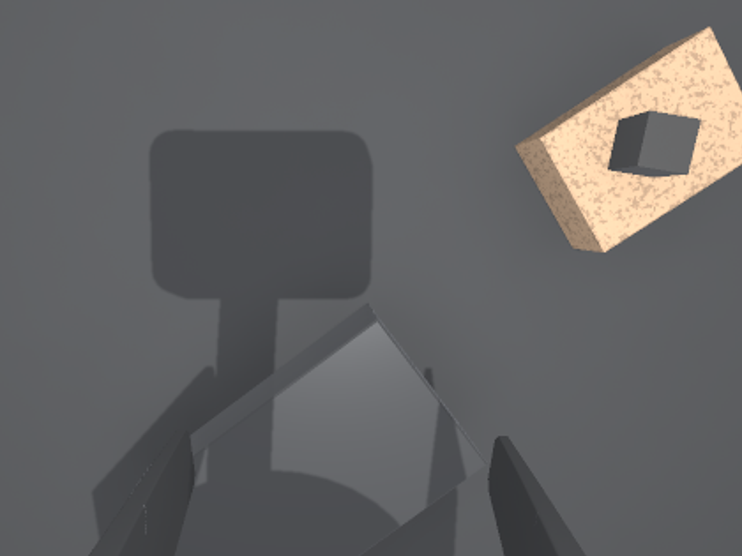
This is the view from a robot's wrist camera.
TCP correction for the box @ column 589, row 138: 9.3 centimetres right, 6.7 centimetres up
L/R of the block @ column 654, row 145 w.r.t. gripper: Right
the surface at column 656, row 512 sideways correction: 15.3 centimetres right
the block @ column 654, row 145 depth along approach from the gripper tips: 8.1 centimetres
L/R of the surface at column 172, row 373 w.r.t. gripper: Left
